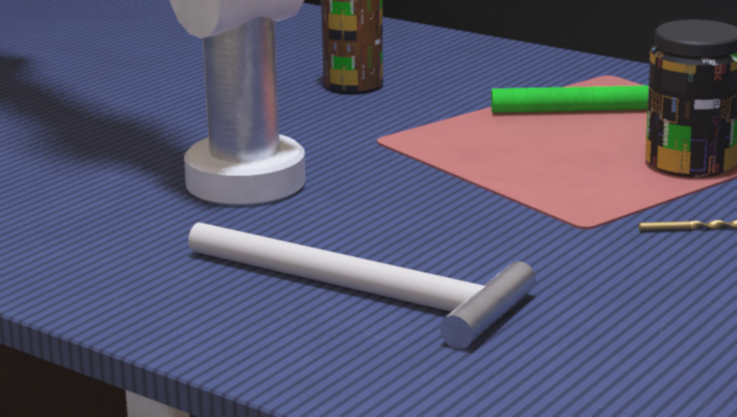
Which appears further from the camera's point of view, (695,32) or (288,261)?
(695,32)

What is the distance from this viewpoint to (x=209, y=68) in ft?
4.72

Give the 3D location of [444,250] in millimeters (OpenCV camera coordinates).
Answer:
(64, 35, 1353)

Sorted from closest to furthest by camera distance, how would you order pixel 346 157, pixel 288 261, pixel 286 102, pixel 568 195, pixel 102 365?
pixel 102 365
pixel 288 261
pixel 568 195
pixel 346 157
pixel 286 102

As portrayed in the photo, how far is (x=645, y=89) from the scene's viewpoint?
166.0 centimetres

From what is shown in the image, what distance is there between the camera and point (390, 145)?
1587 millimetres

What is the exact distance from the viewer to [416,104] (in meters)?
1.71

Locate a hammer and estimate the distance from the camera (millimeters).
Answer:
[378,279], 1257 millimeters

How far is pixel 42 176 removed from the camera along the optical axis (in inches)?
60.27

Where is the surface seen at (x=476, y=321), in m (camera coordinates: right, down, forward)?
(0.079, 0.083, 1.182)

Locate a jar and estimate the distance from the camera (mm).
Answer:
[693, 99], 1458 mm

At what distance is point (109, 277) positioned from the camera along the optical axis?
1314 millimetres

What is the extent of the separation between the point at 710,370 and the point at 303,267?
13.18 inches

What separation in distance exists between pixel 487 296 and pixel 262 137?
33.5 cm

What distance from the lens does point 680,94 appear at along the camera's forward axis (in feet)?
4.79

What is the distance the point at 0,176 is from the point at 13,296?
0.910 ft

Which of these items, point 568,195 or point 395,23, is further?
point 395,23

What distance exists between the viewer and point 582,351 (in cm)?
117.9

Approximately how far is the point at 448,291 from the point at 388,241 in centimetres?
15.3
